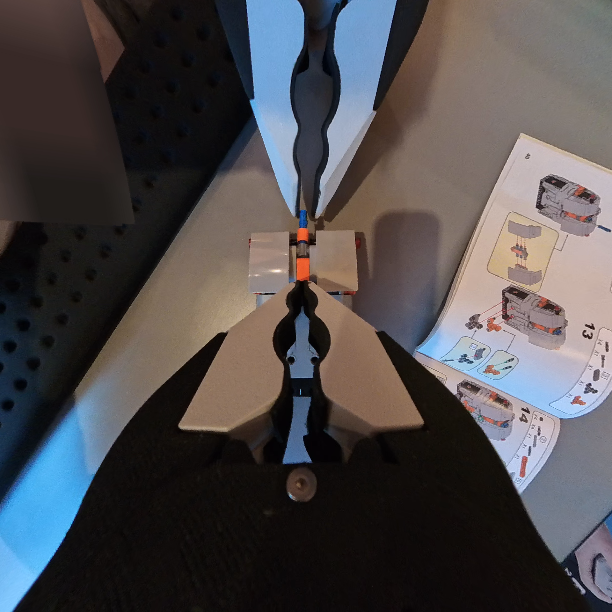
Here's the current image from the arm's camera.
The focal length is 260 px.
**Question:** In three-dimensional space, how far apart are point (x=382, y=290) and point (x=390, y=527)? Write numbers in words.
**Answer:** one hundred seventy-seven millimetres

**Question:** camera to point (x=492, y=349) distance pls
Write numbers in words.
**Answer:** one hundred eighty-six millimetres

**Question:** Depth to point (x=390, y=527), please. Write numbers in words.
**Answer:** forty-five millimetres

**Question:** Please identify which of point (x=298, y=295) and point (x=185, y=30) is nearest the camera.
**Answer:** point (x=298, y=295)

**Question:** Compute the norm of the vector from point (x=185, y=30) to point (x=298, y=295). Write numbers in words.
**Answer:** two hundred fifteen millimetres

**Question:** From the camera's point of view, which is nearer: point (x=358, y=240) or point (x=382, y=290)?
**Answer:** point (x=358, y=240)

